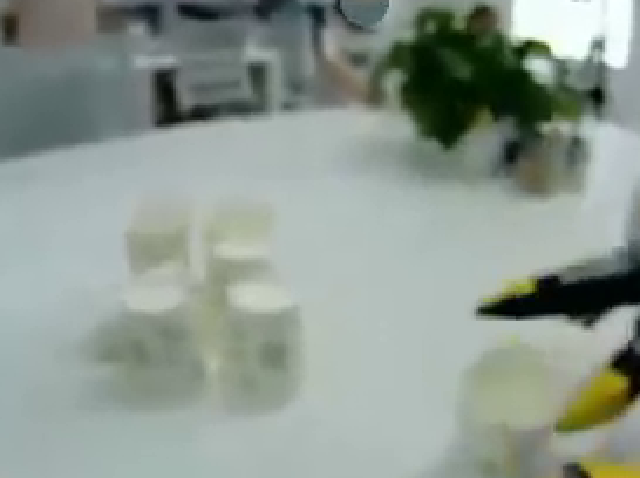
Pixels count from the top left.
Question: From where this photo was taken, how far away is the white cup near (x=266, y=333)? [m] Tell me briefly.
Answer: Seen from the camera, the white cup near (x=266, y=333) lies at a depth of 0.344 m.

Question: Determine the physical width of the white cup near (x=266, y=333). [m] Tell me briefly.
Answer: For the white cup near (x=266, y=333), the width is 0.058 m.

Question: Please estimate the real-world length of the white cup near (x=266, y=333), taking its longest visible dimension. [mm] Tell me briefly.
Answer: The actual length of the white cup near (x=266, y=333) is close to 98 mm.

